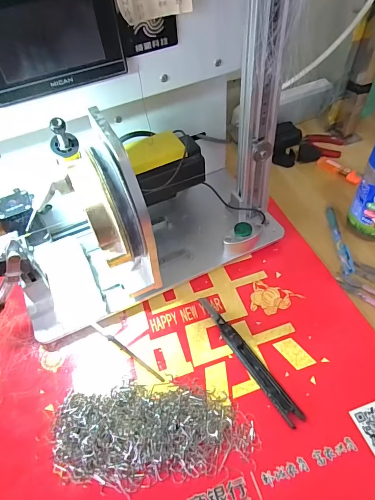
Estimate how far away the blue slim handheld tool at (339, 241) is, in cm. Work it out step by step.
Edges: (329, 206), (350, 274)
Actual size across the view ≈ 10.0 cm
Size in the image = √((350 − 329)² + (274 − 206)²) = 71 px
Focal length ≈ 340 px
Depth = focal length × actual size ÷ size in the image = 340 × 10.0 ÷ 71 = 47.9 cm
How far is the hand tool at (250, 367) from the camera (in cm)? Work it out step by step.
Edges: (203, 298), (301, 420)
Actual size across the view ≈ 17.6 cm
Size in the image = √((301 − 203)² + (420 − 298)²) = 156 px
Depth = focal length × actual size ÷ size in the image = 340 × 17.6 ÷ 156 = 38.4 cm
